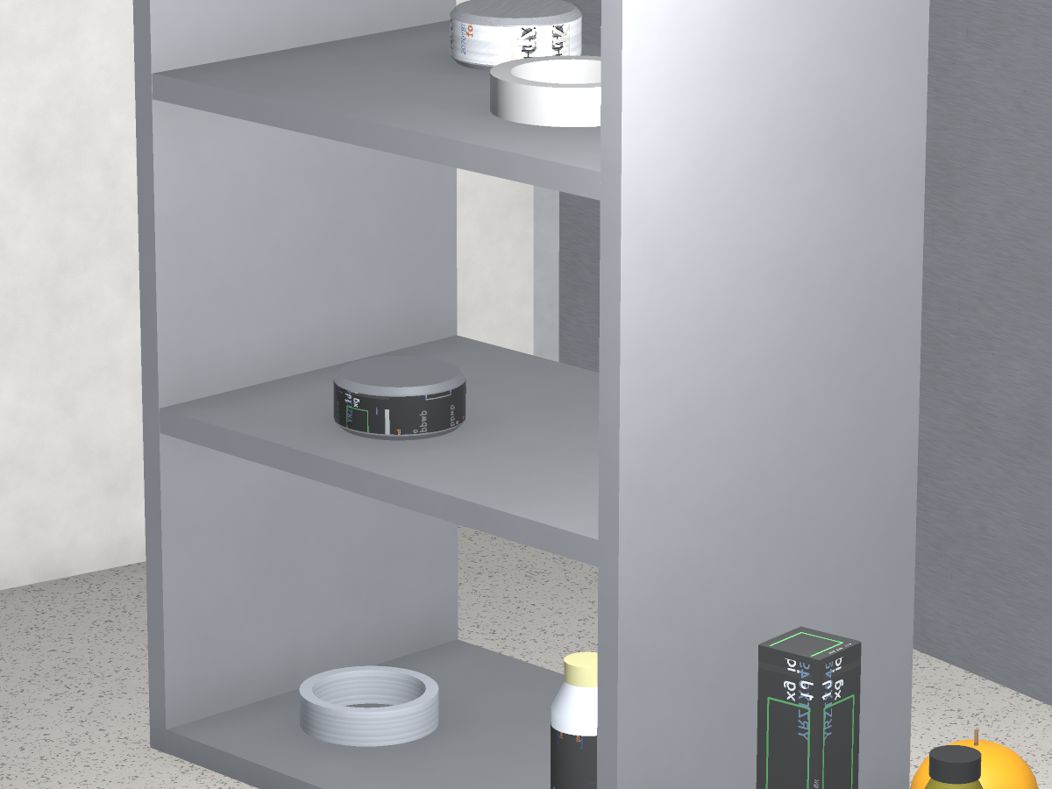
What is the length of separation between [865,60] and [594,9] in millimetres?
800

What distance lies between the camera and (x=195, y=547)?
2.923m

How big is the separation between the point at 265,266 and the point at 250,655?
268 mm

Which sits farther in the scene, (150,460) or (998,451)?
(998,451)

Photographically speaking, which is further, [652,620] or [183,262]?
[183,262]

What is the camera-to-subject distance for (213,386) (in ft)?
9.537

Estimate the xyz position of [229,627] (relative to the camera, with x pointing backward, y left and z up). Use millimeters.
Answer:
(-2959, 199, -156)

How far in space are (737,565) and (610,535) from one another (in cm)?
11.1

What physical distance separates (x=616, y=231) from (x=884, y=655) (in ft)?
1.300

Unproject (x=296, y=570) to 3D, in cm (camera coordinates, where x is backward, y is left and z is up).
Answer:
(-299.3, 15.5, -11.9)

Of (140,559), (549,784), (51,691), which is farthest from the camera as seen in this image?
(140,559)

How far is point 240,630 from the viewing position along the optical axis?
296.7 centimetres

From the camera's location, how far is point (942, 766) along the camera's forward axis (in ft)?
8.351

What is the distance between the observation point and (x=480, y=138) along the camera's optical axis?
262.8 cm

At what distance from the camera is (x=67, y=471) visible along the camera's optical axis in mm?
3289

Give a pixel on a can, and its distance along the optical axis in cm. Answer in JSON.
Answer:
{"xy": [512, 31], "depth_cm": 281.1}

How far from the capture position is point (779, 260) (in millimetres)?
2642

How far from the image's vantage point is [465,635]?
10.429 feet
